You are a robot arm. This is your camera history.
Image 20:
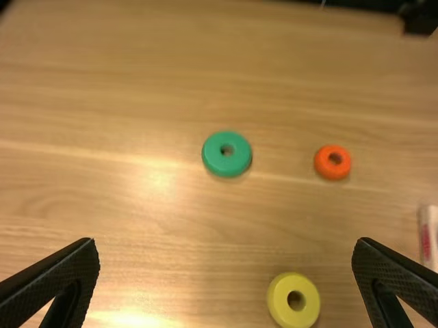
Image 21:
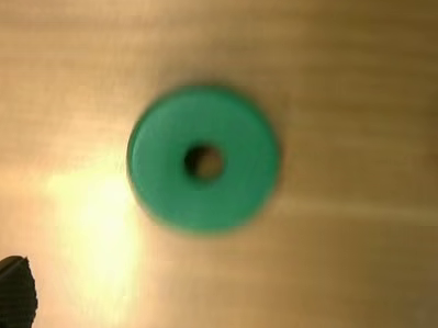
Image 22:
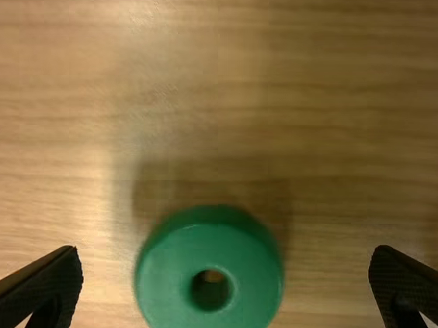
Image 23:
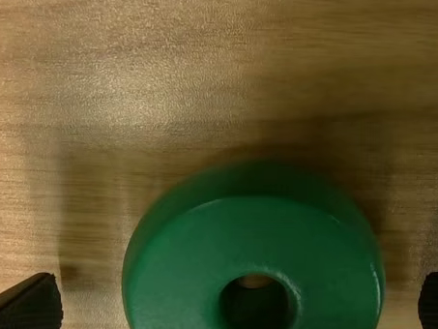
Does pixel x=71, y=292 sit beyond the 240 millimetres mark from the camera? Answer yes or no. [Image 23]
no
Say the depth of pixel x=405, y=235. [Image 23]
roughly 92 millimetres
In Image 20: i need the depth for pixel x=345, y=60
roughly 418 millimetres
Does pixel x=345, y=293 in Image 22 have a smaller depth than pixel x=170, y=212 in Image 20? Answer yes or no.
yes
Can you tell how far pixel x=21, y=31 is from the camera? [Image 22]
roughly 109 millimetres
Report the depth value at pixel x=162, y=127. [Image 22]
roughly 117 millimetres
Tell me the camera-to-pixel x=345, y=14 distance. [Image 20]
roughly 474 millimetres
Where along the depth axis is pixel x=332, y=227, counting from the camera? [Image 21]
roughly 184 millimetres
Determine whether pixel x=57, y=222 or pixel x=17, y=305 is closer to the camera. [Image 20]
pixel x=17, y=305
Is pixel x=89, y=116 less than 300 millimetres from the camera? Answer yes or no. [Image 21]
yes
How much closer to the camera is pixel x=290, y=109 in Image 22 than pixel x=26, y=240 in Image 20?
156 millimetres
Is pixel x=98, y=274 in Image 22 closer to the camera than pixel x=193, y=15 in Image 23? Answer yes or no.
no
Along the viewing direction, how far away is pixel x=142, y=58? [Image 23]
roughly 82 millimetres
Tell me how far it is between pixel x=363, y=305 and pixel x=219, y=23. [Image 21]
roughly 136 millimetres
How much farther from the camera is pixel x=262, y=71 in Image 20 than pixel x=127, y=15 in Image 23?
319 millimetres
